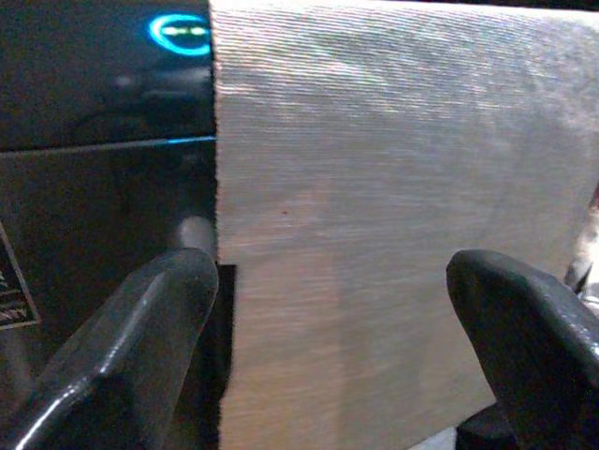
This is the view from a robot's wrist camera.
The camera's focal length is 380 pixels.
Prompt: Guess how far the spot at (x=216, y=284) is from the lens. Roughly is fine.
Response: The depth is 0.10 meters.

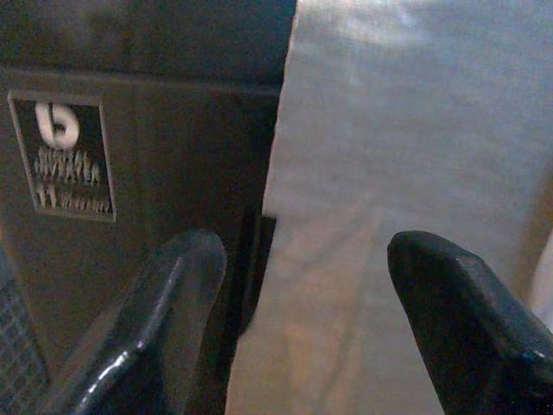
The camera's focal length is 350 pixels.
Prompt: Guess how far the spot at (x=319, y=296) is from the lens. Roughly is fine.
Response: The depth is 0.20 meters.

